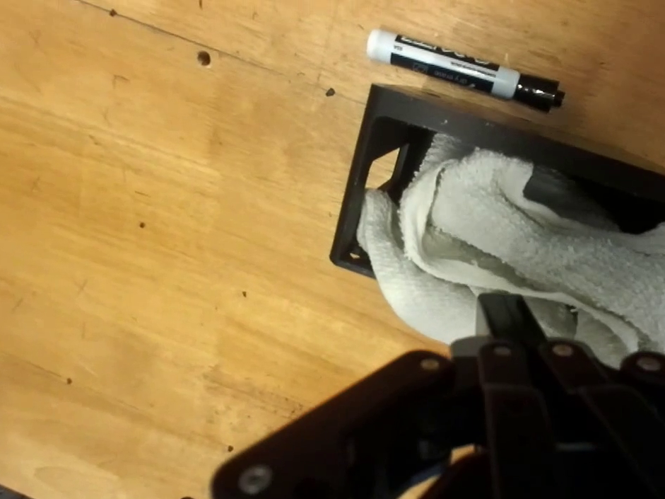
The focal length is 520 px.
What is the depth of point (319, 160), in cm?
35.4
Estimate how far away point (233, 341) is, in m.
0.408
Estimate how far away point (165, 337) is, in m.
0.418
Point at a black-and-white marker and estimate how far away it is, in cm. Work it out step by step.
Location: (394, 48)
Endpoints: (367, 41), (561, 99)
Span in the image = √((561 - 367)² + (99 - 41)²) = 202 px
Actual span ≈ 12.0 cm
Distance from the camera = focal length · actual span / span in the image = 520 · 12.0 / 202 = 30.9 cm
